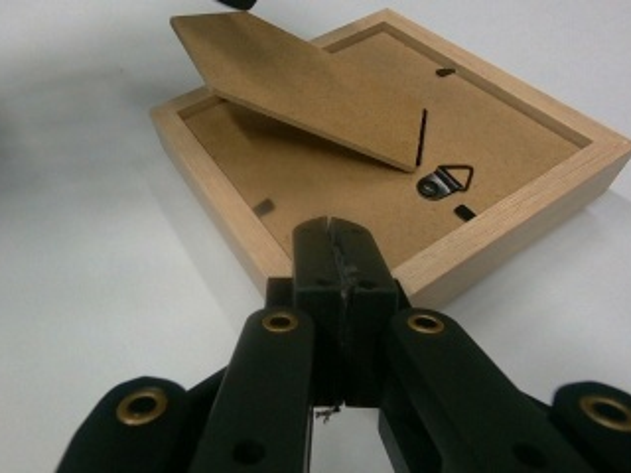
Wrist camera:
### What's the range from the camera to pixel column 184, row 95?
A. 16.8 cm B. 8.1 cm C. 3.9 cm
A.

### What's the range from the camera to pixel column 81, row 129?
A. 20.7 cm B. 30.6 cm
A.

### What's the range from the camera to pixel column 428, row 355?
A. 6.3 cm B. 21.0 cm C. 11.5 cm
A.

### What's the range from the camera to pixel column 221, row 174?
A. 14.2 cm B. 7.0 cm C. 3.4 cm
A.

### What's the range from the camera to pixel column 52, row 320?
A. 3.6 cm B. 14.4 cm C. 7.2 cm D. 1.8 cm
B.

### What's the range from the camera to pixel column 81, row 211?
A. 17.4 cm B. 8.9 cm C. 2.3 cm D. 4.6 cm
A.

